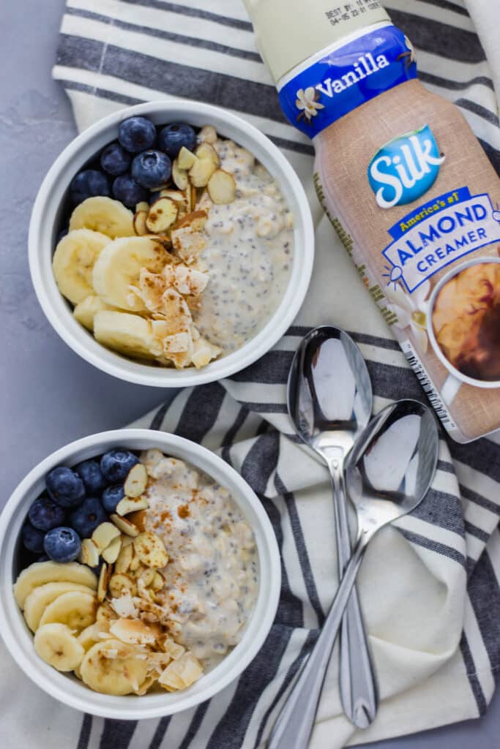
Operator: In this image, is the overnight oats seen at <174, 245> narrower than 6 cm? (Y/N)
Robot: N
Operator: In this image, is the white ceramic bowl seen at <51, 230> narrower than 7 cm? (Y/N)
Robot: N
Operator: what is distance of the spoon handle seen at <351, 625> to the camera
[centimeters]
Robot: 51.8 cm
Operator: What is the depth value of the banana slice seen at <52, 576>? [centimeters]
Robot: 48.7 cm
